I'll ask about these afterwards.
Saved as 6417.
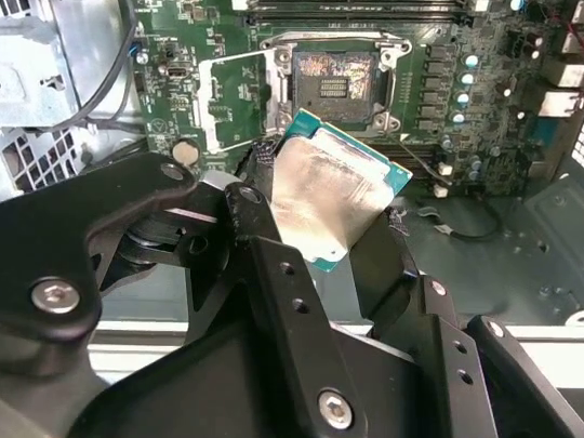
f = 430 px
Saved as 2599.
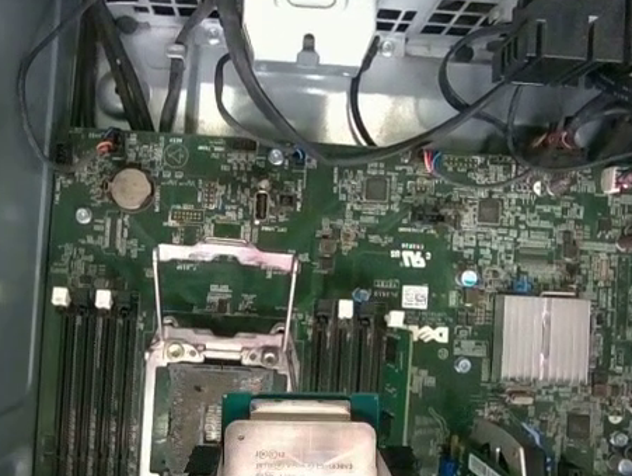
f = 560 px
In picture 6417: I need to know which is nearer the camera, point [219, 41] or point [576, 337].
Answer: point [576, 337]
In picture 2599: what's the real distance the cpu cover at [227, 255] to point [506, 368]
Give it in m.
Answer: 0.147 meters
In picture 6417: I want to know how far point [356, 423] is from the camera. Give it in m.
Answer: 0.062 meters
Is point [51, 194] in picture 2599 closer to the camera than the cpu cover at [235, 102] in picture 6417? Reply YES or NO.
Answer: YES
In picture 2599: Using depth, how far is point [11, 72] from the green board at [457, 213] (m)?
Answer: 0.216 meters
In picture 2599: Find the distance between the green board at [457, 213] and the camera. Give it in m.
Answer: 0.289 meters
